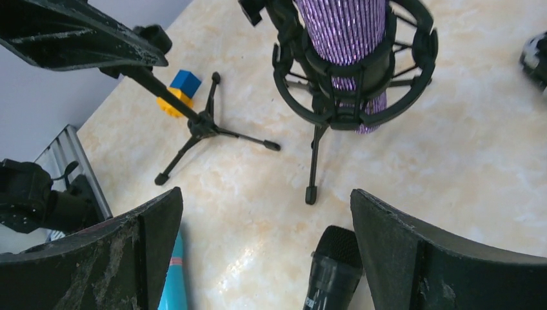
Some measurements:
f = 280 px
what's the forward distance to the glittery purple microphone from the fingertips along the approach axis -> 2.5in
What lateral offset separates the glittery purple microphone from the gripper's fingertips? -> 1.6in to the right
